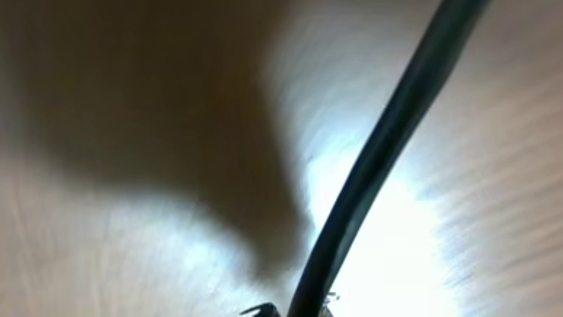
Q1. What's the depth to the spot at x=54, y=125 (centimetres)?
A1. The camera depth at the spot at x=54, y=125 is 9 cm.

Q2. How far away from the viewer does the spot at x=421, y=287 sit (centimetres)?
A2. The spot at x=421, y=287 lies at roughly 11 cm from the camera.

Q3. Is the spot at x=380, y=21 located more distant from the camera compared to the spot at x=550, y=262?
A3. No

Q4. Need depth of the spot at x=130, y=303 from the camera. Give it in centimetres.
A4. The camera depth at the spot at x=130, y=303 is 11 cm.

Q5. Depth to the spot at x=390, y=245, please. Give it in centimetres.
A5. The estimated depth of the spot at x=390, y=245 from the camera is 11 cm.

